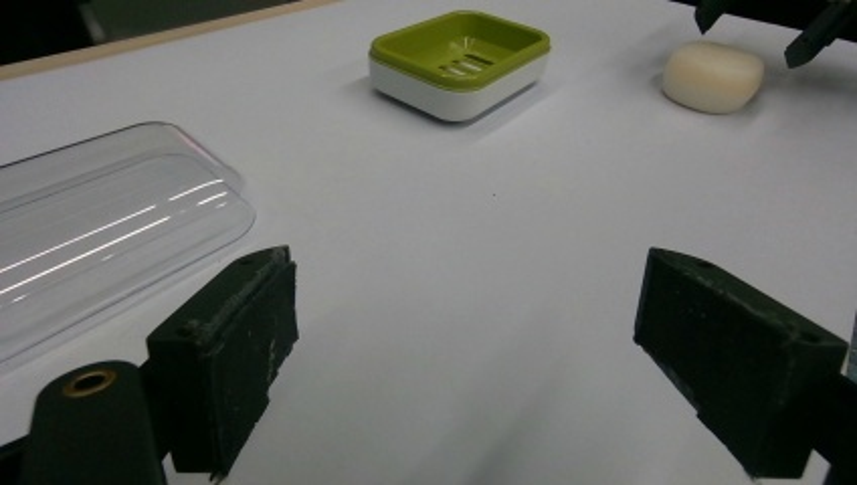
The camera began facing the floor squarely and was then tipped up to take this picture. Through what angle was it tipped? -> About 45 degrees
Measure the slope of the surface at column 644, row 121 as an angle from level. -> About 0 degrees
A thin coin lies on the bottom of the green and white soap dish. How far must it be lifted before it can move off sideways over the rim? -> About 3 cm
